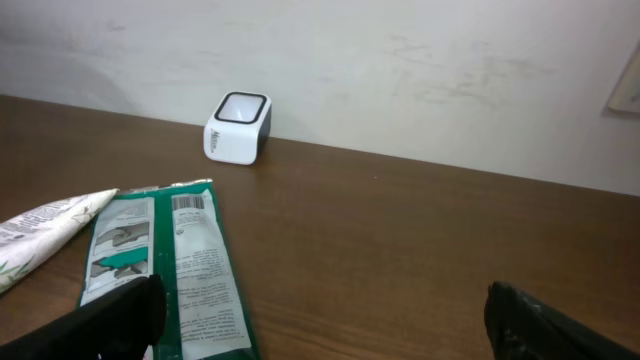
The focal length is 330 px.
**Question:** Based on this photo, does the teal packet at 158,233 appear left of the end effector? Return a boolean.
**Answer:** true

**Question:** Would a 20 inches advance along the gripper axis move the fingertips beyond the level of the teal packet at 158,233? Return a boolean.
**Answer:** true

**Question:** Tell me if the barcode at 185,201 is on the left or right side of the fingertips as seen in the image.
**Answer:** left

